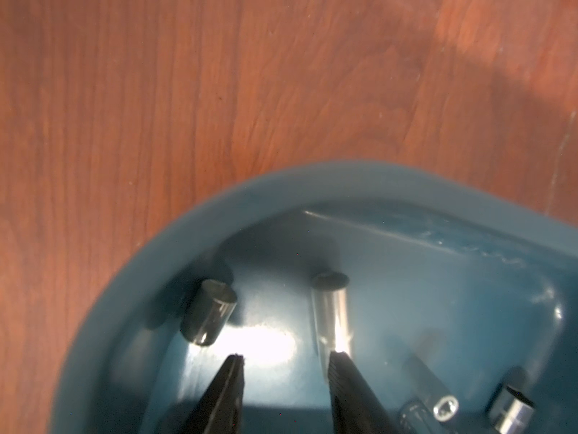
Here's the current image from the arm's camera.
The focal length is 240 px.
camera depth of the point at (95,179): 9.2 cm.
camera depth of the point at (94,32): 8.3 cm.
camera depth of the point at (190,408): 11.5 cm.
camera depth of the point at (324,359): 12.2 cm.
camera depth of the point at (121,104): 8.8 cm.
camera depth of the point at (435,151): 11.5 cm.
